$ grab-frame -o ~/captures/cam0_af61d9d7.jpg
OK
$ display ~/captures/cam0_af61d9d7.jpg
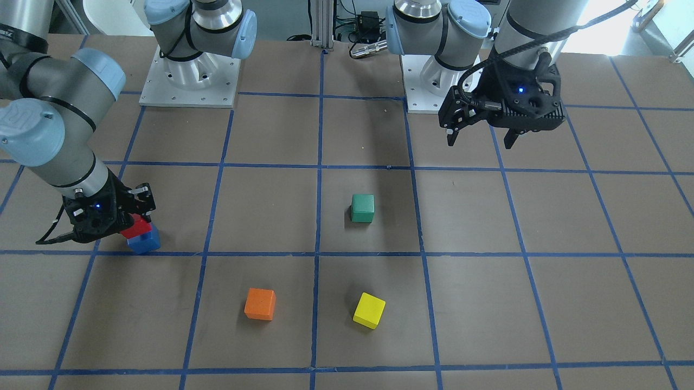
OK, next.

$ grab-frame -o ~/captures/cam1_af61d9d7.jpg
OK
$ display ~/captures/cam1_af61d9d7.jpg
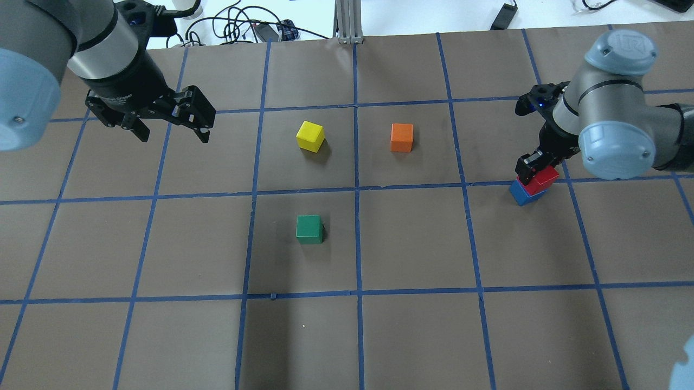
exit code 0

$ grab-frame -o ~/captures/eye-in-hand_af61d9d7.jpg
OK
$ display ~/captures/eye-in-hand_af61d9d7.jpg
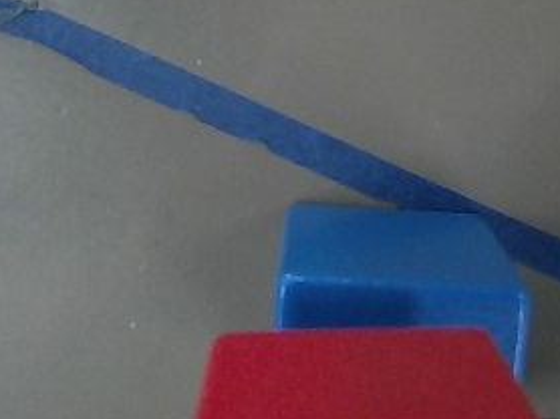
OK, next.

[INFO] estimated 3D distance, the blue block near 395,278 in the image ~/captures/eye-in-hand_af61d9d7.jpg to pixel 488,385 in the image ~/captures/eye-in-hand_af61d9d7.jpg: 1.5 in
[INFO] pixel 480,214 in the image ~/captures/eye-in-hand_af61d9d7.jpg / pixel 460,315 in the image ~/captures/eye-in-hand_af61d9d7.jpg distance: 2.0 in
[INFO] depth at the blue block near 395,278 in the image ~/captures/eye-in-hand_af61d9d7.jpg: 7.1 in
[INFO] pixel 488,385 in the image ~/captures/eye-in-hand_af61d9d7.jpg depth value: 5.8 in
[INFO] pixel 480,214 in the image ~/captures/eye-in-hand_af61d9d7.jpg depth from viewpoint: 8.9 in
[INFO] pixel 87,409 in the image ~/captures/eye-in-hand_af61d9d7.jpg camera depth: 9.6 in
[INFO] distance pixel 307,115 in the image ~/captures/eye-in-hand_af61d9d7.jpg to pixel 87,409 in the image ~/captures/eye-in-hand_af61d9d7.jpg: 3.7 in
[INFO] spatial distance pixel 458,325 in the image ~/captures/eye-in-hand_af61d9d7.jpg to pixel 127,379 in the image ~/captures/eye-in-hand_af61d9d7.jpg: 3.8 in
